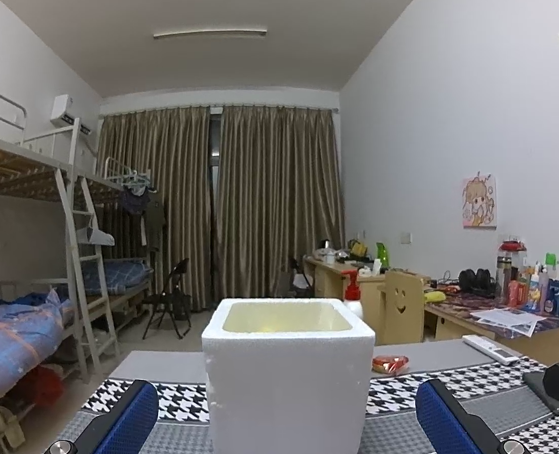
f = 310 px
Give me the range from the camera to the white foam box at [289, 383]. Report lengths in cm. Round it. Around 28 cm.
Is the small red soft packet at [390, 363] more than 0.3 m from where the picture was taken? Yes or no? Yes.
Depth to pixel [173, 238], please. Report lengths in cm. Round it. Around 389 cm.
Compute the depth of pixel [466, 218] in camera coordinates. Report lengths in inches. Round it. Around 66 in.
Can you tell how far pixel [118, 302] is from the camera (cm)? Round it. Around 258 cm.
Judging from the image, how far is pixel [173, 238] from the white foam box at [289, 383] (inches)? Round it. Around 152 in.
